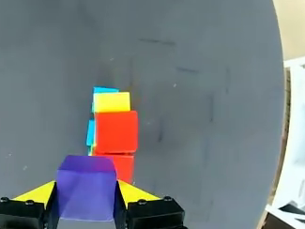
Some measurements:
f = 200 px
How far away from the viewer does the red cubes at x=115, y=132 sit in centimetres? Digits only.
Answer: 13.9
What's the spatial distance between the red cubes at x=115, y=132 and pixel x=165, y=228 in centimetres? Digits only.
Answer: 8.0
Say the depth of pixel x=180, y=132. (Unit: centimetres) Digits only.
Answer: 28.5
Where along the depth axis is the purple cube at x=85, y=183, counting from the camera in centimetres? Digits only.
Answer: 8.9
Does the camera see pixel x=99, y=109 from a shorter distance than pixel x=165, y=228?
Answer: No.
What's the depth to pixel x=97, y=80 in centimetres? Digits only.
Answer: 24.7
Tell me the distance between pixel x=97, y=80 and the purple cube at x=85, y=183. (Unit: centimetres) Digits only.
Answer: 18.0
